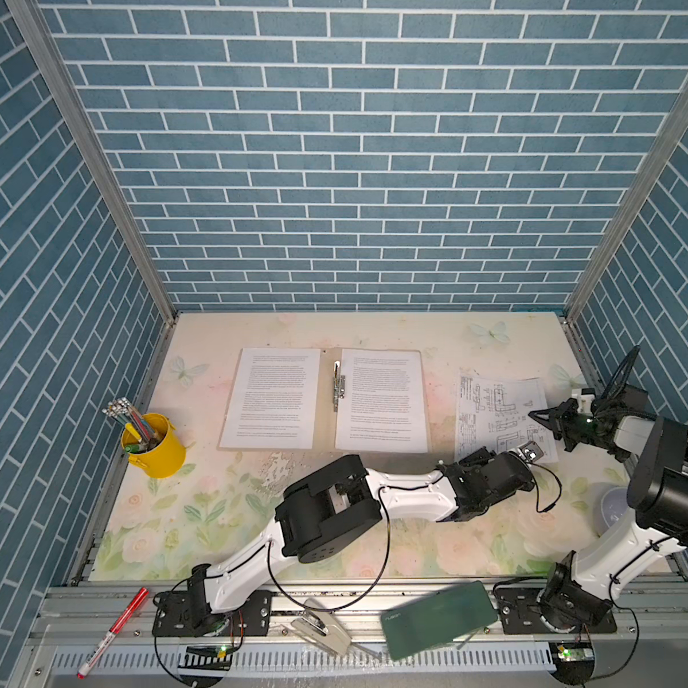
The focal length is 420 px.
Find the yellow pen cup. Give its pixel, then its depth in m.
(152, 443), 0.828 m
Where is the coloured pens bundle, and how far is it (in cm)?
(139, 435), 85.7 cm
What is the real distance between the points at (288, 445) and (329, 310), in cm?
47.2
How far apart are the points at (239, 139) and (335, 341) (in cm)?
54.1
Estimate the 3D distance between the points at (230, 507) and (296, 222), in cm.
67.7
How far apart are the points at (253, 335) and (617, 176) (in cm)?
98.1
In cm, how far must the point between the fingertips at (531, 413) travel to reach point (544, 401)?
5.3
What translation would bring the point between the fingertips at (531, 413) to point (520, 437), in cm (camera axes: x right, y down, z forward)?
-4.3, 4.4, -4.5
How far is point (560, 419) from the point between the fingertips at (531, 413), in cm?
10.6
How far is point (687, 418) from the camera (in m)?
0.845
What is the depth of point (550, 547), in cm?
83.5
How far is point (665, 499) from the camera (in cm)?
49.4
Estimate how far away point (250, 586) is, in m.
0.623
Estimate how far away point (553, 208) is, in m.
1.028
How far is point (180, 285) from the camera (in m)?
1.212
